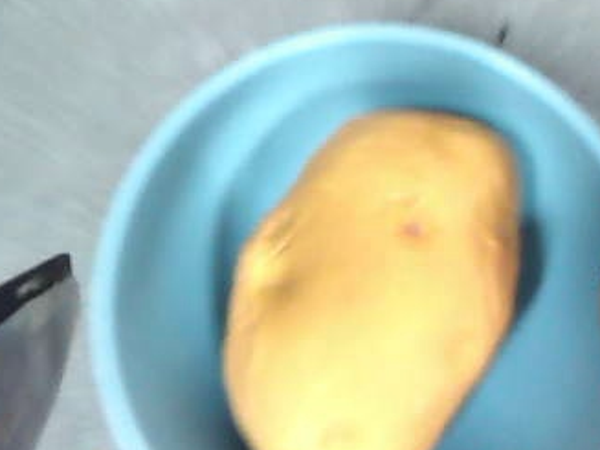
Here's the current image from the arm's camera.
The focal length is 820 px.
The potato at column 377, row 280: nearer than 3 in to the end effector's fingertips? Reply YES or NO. YES.
